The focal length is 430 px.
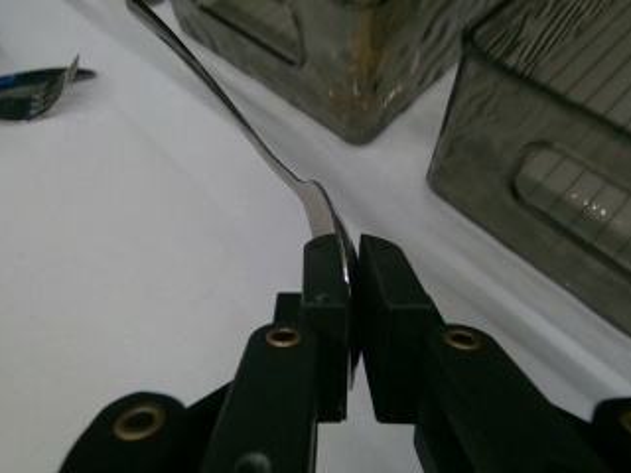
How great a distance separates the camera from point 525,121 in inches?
5.15

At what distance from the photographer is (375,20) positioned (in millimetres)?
151

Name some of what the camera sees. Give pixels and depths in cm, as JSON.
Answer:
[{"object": "steel spoon", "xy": [316, 209], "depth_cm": 9.9}]

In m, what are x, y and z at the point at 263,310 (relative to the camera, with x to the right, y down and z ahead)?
(-0.022, 0.030, 0.176)

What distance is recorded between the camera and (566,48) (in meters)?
0.229

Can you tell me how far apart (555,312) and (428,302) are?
12.0 centimetres

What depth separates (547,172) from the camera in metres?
0.138

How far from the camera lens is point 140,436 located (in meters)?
0.052

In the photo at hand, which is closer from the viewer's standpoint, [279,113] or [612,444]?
[612,444]

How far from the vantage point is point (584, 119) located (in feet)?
0.381

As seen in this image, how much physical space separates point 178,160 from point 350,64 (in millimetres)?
100

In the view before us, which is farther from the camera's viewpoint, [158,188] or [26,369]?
[158,188]

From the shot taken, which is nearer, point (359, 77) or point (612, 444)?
point (612, 444)

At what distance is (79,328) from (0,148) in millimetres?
125

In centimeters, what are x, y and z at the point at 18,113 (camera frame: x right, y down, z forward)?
(-16.8, -7.0, 23.7)

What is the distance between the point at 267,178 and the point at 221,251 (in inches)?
1.66

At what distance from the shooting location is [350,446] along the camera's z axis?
5.96 inches

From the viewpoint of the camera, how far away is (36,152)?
0.745 feet
